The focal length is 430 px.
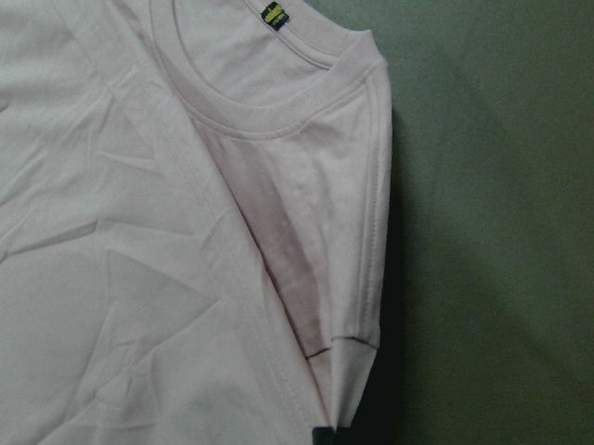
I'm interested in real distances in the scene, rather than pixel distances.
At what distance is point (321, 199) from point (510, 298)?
10.6 cm

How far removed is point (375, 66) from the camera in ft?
0.750

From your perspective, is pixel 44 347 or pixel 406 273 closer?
pixel 406 273

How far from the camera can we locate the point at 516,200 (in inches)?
8.47

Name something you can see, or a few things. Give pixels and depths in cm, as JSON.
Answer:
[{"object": "sleeve cloth", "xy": [353, 279], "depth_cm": 17.5}]

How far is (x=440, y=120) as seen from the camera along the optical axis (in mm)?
228

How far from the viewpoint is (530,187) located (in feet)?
0.703

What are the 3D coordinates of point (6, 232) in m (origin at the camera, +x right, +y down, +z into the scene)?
(-0.196, 0.008, 0.289)

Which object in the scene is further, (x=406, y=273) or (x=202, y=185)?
(x=202, y=185)

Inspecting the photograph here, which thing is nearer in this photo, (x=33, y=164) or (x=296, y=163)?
(x=296, y=163)

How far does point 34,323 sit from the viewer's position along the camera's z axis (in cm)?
27.5

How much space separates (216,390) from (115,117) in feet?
0.592

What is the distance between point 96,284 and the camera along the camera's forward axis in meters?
0.266

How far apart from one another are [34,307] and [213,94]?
0.587 ft

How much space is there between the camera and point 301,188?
0.769 feet

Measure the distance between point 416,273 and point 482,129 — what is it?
0.082 meters

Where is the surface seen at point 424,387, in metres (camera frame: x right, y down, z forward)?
(0.064, 0.085, 0.218)

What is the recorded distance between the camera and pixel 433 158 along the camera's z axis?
227 mm
